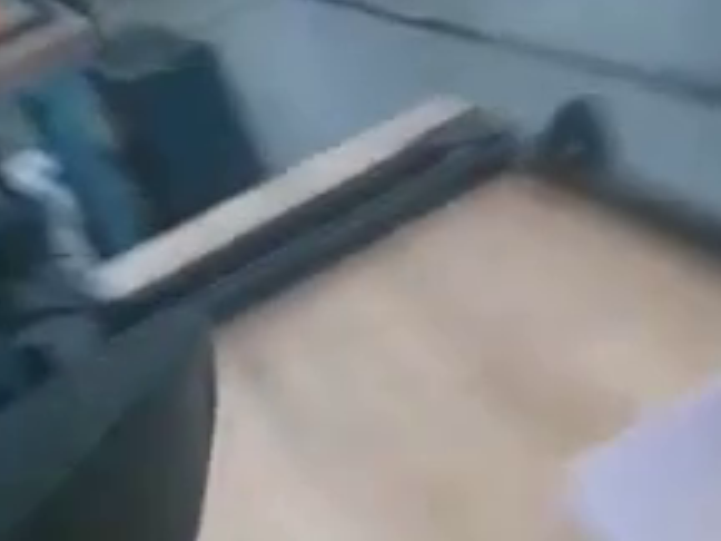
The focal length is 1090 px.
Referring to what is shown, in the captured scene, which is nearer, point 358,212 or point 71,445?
point 71,445

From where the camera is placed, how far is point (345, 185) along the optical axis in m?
0.828

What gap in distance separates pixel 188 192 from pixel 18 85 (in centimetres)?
76.2

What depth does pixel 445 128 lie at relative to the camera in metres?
0.852

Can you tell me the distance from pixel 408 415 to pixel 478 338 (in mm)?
68

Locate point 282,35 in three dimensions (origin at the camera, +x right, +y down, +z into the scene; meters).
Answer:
(-0.293, -0.892, 4.072)

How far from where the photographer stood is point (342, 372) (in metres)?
0.640

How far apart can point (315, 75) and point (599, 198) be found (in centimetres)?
297.8

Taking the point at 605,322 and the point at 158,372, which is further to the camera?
the point at 605,322

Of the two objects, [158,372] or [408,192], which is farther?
[408,192]

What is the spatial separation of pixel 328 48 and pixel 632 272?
328.3 cm

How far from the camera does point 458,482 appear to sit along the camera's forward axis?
512 millimetres

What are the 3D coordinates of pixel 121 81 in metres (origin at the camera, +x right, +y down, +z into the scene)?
(-0.562, -0.449, 2.564)

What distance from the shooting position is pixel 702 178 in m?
2.413

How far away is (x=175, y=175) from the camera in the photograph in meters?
2.659

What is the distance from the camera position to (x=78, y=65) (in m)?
1.994

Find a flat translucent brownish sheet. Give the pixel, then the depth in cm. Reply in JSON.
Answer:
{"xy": [712, 532], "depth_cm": 41.2}

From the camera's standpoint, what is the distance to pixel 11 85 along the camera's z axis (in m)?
1.953
